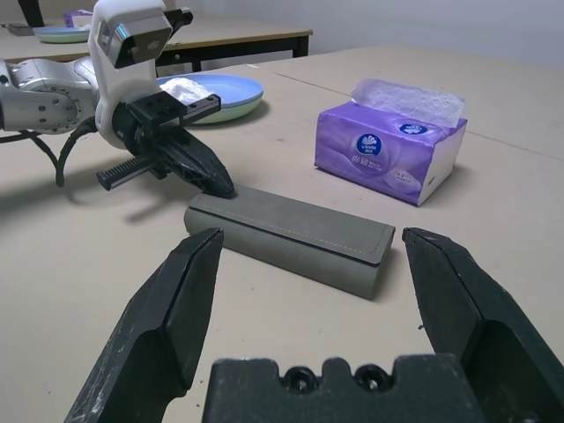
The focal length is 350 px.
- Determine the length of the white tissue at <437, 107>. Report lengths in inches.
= 4
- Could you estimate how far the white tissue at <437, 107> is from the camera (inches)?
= 13
